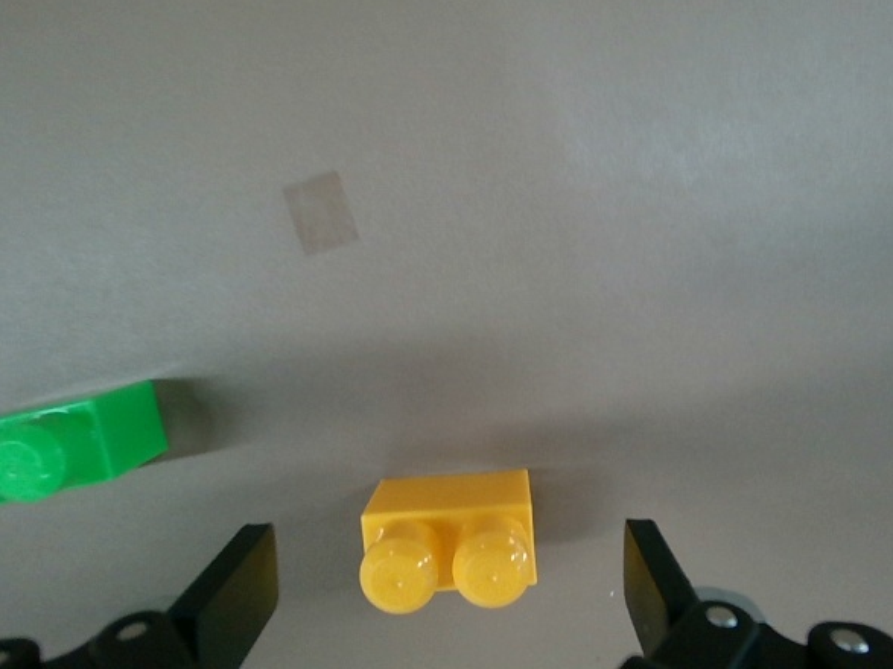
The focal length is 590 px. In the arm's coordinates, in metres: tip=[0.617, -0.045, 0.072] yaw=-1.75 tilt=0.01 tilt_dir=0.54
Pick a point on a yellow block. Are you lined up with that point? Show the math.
Yellow block: pixel (449, 545)
Spot straight below the gripper: (467, 444)
Gap right in the picture ≈ -0.005 m
Gap up in the picture ≈ -0.026 m
Picture right, in the arm's axes = (cos(yaw), sin(yaw)) = (cos(-1.75), sin(-1.75)) = (-0.178, -0.984)
Picture up, in the arm's axes = (-sin(yaw), cos(yaw)) = (0.984, -0.178)
Move = gap right * picture right + gap up * picture up = -0.005 * (-0.178, -0.984) + (-0.026) * (0.984, -0.178) = (-0.025, 0.010) m
Target = tip + move = (0.617, -0.045) + (-0.025, 0.010) = (0.592, -0.035) m
Length of the move = sqrt((-0.025)^2 + 0.010^2) = 0.027 m
Lined up (within 0.02 m)? 0.027 >= 0.02, so no
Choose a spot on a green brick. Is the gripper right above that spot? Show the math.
Green brick: pixel (78, 441)
Spot straight below the gripper: (467, 444)
Gap right in the picture ≈ -0.132 m
Gap up in the picture ≈ 0.017 m
Picture right, in the arm's axes = (cos(yaw), sin(yaw)) = (cos(-1.75), sin(-1.75)) = (-0.178, -0.984)
Picture up, in the arm's axes = (-sin(yaw), cos(yaw)) = (0.984, -0.178)
Move = gap right * picture right + gap up * picture up = -0.132 * (-0.178, -0.984) + 0.017 * (0.984, -0.178) = (0.040, 0.127) m
Target = tip + move = (0.617, -0.045) + (0.040, 0.127) = (0.657, 0.082) m
Length of the move = sqrt(0.040^2 + 0.127^2) = 0.133 m
Lined up (within 0.02 m)? 0.133 >= 0.02, so no
